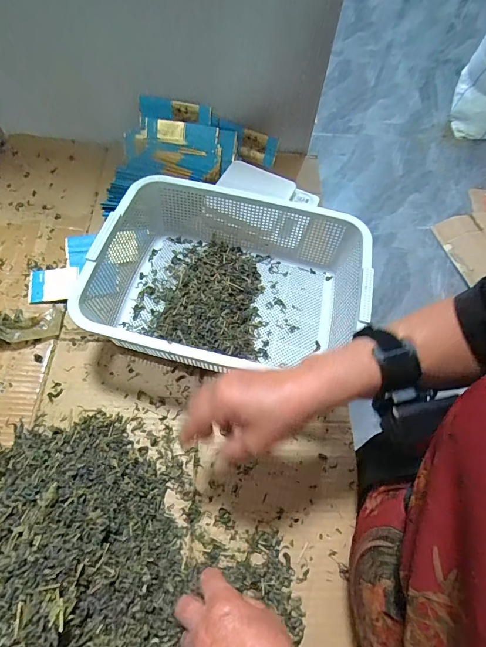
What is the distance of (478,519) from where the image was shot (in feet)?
0.60

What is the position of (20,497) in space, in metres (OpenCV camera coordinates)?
(-0.220, 0.172, 0.362)

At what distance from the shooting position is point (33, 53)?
60.8 centimetres

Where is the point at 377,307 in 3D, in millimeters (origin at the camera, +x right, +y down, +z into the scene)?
(532, -62, 1452)

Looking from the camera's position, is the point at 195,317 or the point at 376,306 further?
the point at 376,306

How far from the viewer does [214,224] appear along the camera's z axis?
591 millimetres

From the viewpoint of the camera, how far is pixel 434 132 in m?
2.25

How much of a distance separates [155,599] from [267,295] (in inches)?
15.45

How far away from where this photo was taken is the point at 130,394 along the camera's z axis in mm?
487

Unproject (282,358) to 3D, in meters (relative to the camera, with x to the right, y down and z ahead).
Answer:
(0.055, 0.050, 0.512)

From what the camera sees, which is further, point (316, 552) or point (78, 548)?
point (316, 552)

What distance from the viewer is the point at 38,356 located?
50.4 centimetres

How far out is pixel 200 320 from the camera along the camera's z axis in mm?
503

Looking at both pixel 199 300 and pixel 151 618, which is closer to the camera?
pixel 151 618

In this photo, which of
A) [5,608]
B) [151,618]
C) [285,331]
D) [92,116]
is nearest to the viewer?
[5,608]

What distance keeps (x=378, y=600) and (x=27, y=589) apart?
282 mm

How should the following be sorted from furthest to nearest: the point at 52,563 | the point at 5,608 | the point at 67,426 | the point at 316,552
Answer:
the point at 67,426, the point at 316,552, the point at 52,563, the point at 5,608

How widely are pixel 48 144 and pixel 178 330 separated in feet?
1.60

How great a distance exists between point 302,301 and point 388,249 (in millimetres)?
1315

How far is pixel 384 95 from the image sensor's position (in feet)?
7.88

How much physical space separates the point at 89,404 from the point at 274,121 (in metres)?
1.02

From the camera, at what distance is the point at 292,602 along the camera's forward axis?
0.39 m

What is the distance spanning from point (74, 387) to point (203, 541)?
0.827 feet
